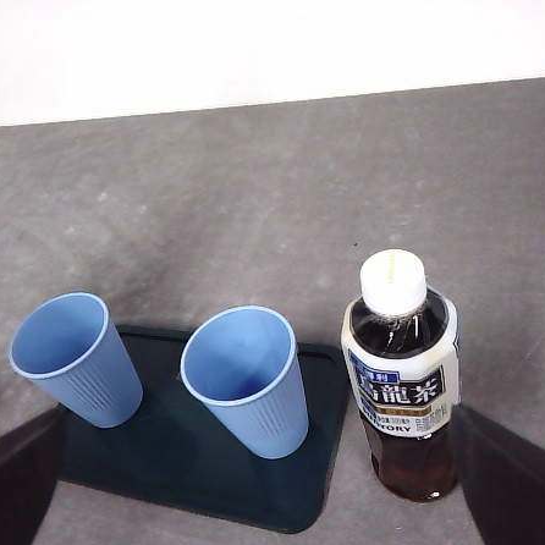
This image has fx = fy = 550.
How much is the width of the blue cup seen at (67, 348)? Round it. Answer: 7 centimetres
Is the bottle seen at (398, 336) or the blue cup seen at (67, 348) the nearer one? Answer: the bottle
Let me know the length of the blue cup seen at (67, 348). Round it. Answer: 12 centimetres
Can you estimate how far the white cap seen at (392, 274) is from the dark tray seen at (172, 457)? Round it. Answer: 27 centimetres
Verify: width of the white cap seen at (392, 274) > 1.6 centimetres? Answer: yes
